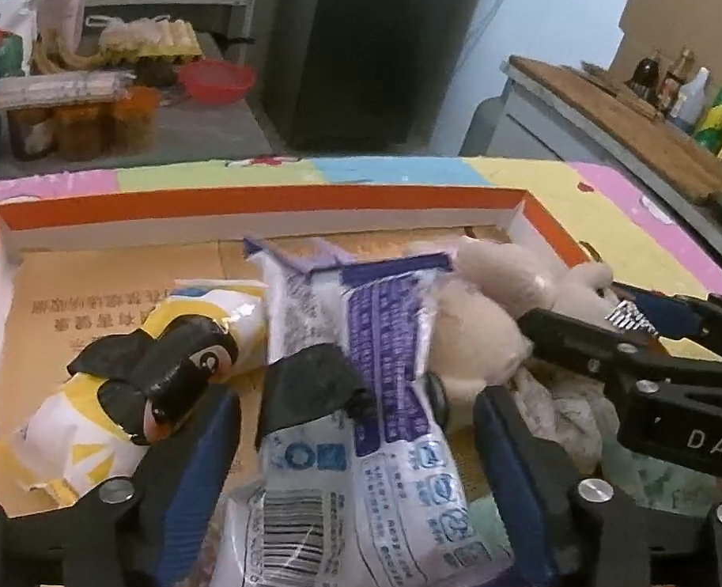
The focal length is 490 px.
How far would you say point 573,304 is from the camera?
0.185 metres

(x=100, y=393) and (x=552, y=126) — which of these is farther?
(x=552, y=126)

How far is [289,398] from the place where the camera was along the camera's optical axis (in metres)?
0.112

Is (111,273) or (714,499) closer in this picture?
(714,499)

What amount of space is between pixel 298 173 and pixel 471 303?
0.177 meters

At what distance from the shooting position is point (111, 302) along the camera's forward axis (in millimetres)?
190

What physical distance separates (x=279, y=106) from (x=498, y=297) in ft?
6.384

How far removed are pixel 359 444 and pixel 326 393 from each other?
0.048 feet

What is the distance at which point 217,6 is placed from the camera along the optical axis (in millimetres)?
1601

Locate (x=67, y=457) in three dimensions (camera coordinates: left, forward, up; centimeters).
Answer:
(8.0, 11.0, -4.6)

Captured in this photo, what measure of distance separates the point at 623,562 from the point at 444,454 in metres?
0.047

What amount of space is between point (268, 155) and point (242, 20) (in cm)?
111.8

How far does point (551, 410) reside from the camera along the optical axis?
159mm

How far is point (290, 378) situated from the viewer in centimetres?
11.5

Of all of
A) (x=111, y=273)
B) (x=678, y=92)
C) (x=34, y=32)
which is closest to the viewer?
(x=111, y=273)

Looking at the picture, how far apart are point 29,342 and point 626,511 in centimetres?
20.5

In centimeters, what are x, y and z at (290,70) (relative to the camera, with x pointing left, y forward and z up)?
(28.0, 177.8, 87.8)

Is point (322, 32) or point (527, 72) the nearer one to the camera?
point (527, 72)

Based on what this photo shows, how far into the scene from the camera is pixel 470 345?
15.5cm

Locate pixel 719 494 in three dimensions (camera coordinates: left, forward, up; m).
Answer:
(-0.148, 0.150, -0.086)

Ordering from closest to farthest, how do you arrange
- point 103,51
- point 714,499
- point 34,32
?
point 714,499
point 34,32
point 103,51

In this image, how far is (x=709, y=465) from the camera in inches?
4.16

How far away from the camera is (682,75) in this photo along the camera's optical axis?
3.526ft
